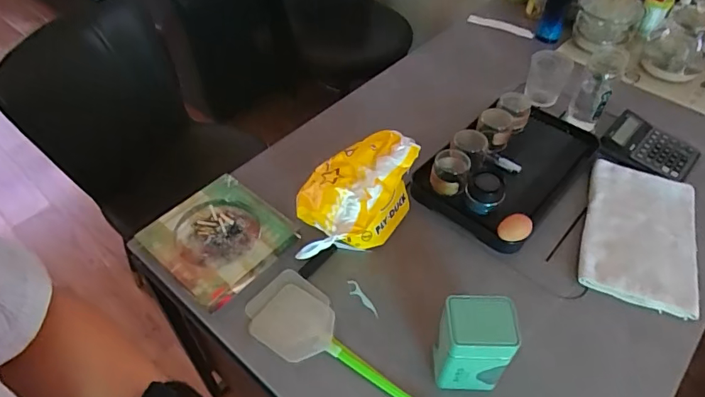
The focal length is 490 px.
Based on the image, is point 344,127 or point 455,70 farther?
point 455,70

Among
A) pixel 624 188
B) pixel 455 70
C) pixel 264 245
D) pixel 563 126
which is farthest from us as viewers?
pixel 455 70

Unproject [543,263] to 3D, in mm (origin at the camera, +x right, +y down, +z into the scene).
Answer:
(332, 113, 854)

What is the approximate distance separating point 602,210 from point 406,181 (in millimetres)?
369

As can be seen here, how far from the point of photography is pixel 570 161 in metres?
1.00

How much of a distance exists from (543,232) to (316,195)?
0.42m

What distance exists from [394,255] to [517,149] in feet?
1.23

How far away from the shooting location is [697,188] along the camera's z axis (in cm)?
97.9

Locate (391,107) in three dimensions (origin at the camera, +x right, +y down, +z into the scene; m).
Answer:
(0.083, -0.196, 1.064)

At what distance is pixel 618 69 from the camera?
39.14 inches

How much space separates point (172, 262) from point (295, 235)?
0.699 feet

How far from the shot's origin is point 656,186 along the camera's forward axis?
38.57 inches

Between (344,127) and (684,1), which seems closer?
(344,127)

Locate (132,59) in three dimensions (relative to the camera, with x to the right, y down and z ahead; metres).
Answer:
(-0.601, -0.381, 1.349)

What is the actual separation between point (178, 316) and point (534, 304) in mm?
594

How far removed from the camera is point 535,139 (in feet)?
3.48

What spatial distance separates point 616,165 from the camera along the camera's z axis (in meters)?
1.01

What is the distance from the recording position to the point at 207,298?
0.79m

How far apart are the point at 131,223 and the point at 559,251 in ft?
3.59

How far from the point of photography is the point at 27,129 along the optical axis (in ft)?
3.72

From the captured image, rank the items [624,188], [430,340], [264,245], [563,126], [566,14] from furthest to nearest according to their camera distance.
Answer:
[566,14] → [563,126] → [624,188] → [264,245] → [430,340]

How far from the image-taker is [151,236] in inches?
33.93

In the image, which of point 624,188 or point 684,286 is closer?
point 684,286
